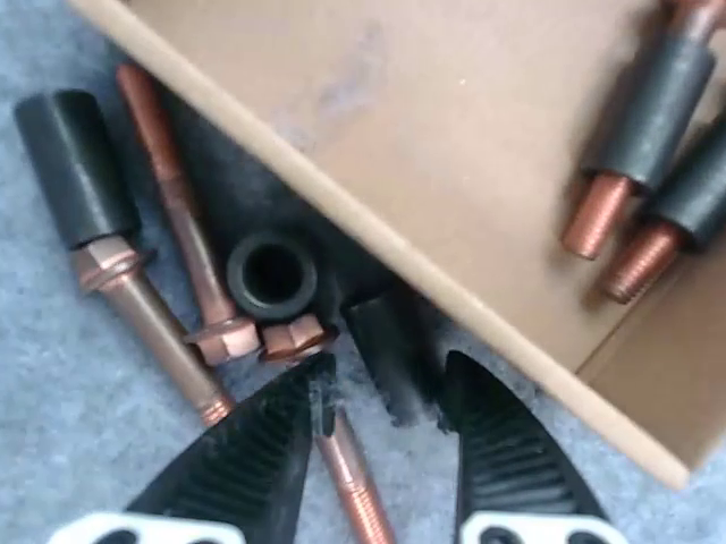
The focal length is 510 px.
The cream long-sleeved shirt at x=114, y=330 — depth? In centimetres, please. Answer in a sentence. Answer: I don't see any cream long-sleeved shirt in this image.
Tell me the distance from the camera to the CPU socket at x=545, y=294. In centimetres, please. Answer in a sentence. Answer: I don't see the CPU socket anywhere in the frame.
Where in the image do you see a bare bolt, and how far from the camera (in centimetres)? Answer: x=171, y=198, 12.0 centimetres
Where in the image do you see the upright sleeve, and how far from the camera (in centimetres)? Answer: x=273, y=275, 11.0 centimetres
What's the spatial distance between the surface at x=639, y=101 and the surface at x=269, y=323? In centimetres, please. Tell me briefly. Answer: roughly 10.0 centimetres
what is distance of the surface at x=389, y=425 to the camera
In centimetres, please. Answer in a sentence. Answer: It's about 13.6 centimetres away.
